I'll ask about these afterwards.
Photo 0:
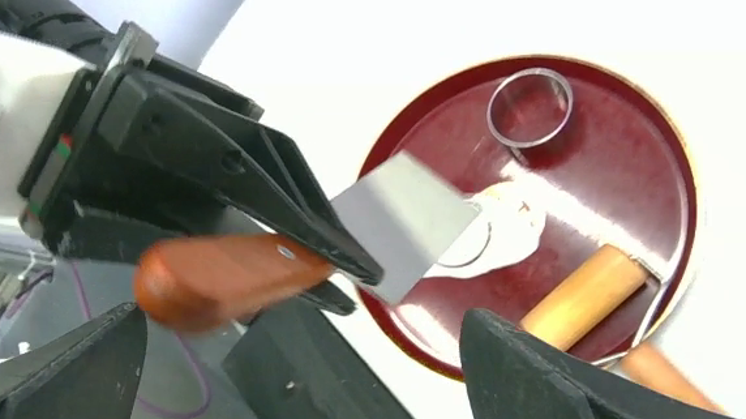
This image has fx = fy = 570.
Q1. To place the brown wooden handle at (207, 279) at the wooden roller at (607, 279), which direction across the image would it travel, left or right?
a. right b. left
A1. a.

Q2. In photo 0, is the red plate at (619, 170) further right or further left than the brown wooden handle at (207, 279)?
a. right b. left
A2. a.

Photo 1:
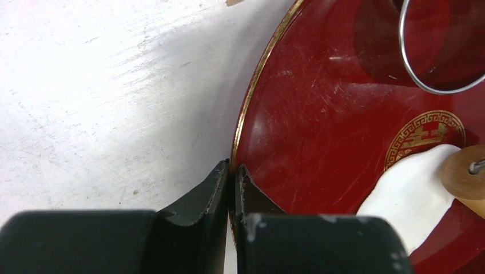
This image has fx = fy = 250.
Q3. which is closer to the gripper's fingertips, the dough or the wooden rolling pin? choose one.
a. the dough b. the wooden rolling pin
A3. a.

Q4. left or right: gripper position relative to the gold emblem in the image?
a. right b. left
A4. b.

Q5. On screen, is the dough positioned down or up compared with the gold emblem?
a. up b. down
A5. b.

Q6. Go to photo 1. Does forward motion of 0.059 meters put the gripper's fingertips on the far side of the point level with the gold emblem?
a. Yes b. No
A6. a.

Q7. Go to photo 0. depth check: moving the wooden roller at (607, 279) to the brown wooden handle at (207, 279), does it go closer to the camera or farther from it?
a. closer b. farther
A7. a.

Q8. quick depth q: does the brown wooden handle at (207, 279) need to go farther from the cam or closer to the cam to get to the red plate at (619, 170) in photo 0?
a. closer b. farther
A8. b.

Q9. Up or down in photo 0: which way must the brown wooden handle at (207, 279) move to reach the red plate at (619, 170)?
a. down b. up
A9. b.

